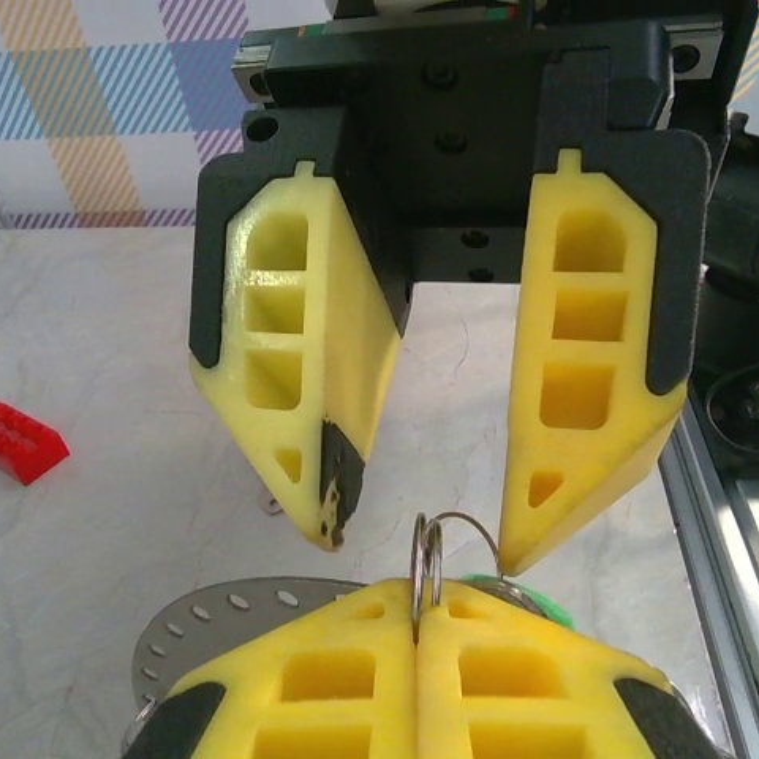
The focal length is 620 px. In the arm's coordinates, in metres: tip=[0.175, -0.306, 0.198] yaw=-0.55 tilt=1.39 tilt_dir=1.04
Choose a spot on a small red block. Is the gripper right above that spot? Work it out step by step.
Small red block: at (13, 441)
Spot straight below the gripper: below the picture
Offset right in the picture ~ -0.257 m
Offset up in the picture ~ 0.225 m
Picture right, in the arm's axes = (cos(yaw), sin(yaw)) = (cos(-0.55), sin(-0.55)) = (0.853, -0.523)
Picture up, in the arm's axes = (-sin(yaw), cos(yaw)) = (0.523, 0.853)
Move = offset right * picture right + offset up * picture up = -0.257 * (0.853, -0.523) + 0.225 * (0.523, 0.853) = (-0.102, 0.326) m
New position = tip + move = (0.175, -0.306) + (-0.102, 0.326) = (0.073, 0.020) m
Length of the move = sqrt((-0.102)**2 + 0.326**2) = 0.342 m
Lined up (within 0.02 m)? 0.342 >= 0.02, so no
